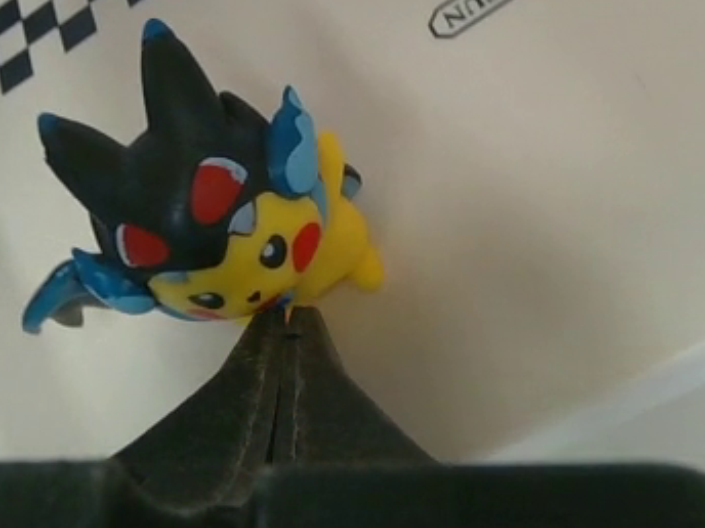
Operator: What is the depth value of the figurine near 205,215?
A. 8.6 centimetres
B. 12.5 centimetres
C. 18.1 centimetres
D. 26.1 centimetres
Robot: B
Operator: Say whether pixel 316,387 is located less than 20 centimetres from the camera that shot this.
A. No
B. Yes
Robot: B
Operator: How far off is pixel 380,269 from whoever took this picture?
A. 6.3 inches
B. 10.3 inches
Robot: A
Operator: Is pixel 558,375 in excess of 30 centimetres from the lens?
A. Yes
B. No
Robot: B
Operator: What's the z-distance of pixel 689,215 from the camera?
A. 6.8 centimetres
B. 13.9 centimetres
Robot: B
